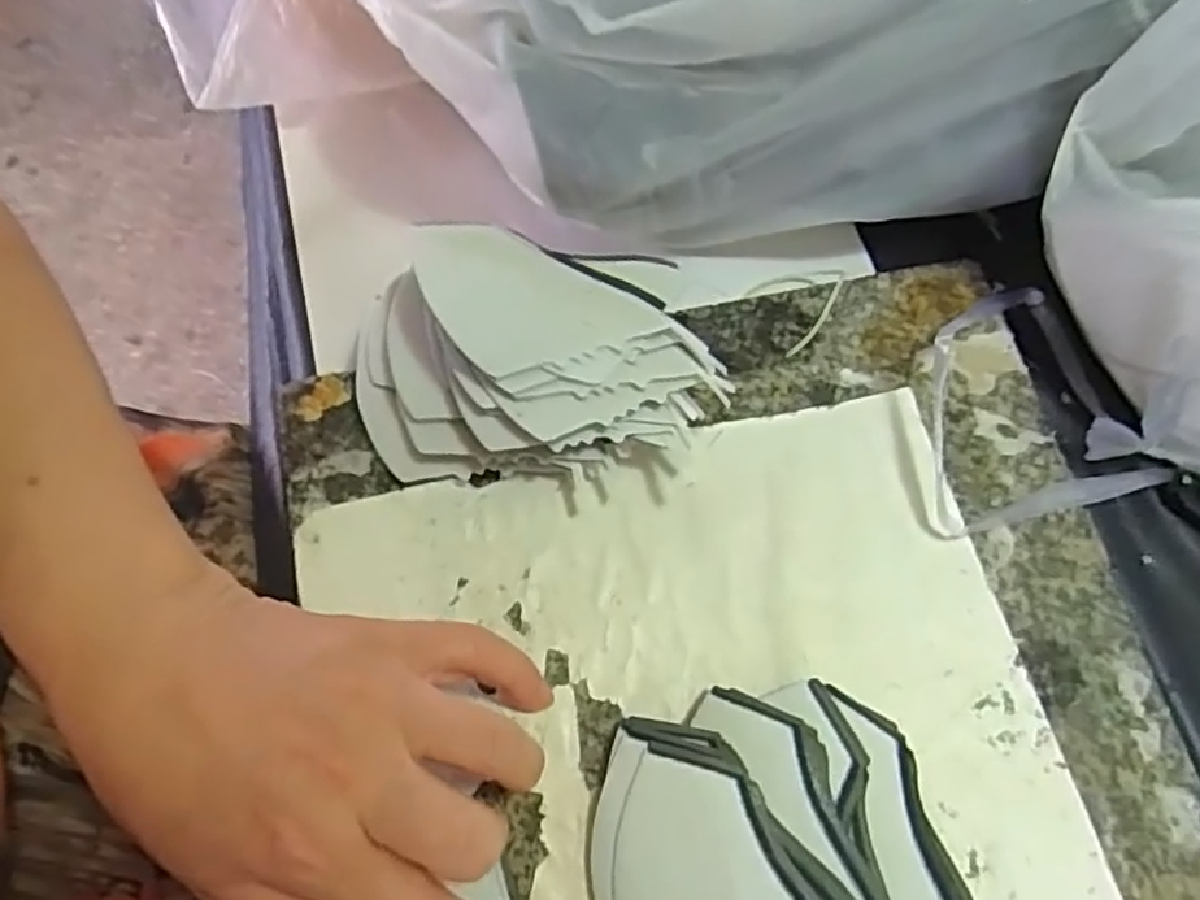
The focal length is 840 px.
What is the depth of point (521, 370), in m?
0.285
